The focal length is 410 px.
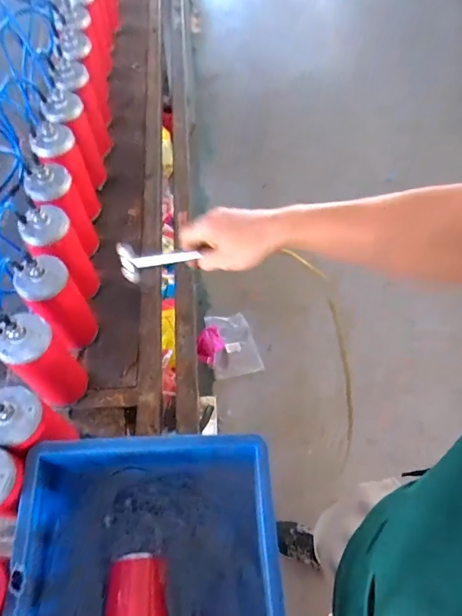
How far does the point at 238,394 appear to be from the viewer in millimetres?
1443

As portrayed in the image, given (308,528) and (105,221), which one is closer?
(105,221)

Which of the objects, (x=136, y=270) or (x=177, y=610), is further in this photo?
(x=136, y=270)

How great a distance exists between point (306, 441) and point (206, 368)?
44.0cm

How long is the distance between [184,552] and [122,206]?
0.68m

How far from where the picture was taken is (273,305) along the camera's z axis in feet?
5.14

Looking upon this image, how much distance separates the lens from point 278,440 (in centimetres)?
134.6

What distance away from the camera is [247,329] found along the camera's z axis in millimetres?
1596

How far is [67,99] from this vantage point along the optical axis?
0.80 meters

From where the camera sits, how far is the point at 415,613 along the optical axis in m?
0.29

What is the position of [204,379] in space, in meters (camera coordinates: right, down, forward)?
(-0.104, 0.287, 1.464)

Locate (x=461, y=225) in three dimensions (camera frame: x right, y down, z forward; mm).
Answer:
(223, -71, 426)

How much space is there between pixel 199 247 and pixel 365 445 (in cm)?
116.7

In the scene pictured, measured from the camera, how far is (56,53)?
0.88m

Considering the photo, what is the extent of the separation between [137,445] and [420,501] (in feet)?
1.03

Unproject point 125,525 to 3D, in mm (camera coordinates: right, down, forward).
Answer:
(-134, 278, 466)

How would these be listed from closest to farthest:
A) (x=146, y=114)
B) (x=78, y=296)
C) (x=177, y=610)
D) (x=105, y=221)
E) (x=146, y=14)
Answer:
1. (x=177, y=610)
2. (x=78, y=296)
3. (x=105, y=221)
4. (x=146, y=114)
5. (x=146, y=14)

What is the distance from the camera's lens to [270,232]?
0.50 m

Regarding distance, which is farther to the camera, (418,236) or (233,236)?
(233,236)

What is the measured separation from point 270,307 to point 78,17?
3.221 feet

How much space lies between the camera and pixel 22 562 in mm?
402

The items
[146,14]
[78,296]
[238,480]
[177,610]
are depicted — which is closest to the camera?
[177,610]

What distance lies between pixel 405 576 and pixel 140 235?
0.73m
